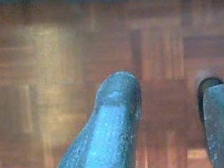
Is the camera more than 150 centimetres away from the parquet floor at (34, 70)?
no
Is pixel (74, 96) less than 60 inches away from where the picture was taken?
yes
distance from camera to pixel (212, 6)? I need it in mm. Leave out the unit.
636
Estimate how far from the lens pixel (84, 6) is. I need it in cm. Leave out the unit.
71.6
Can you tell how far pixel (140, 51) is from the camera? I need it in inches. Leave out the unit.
27.4
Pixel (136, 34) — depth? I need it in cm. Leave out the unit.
69.2
